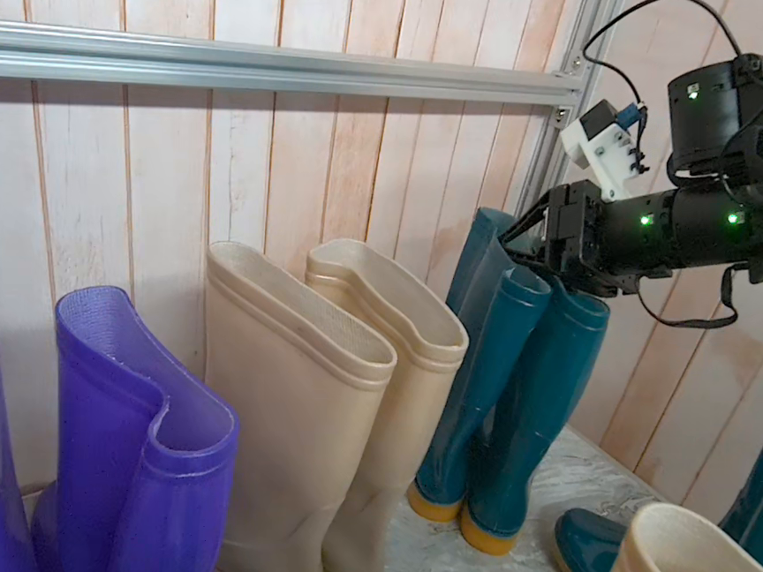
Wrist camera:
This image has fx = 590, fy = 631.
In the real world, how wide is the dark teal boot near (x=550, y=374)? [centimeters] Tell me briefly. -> About 5.4 centimetres, judging by the image.
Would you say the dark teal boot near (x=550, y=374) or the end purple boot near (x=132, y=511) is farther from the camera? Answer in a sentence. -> The dark teal boot is further.
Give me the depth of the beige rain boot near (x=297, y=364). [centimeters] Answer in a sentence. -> The beige rain boot near (x=297, y=364) sits about 36.9 centimetres away.
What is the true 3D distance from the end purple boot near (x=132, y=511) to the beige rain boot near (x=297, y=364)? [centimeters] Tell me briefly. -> Roughly 12.8 centimetres.
